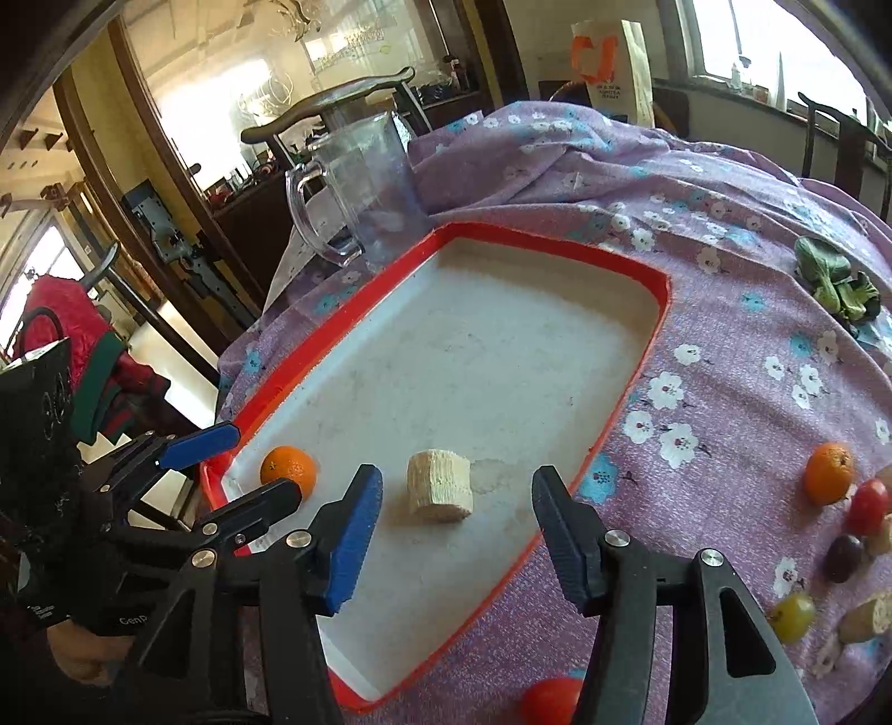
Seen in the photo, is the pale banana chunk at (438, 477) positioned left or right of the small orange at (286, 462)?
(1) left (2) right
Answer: (2)
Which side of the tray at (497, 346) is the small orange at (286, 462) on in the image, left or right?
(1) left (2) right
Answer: (1)
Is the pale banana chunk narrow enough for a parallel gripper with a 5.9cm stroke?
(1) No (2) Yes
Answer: (2)
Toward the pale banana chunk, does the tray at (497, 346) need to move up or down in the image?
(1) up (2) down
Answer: (2)
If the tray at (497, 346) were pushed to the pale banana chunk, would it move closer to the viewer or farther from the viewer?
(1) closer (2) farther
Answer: (1)
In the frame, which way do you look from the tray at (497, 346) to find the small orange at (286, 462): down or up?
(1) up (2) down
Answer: (2)
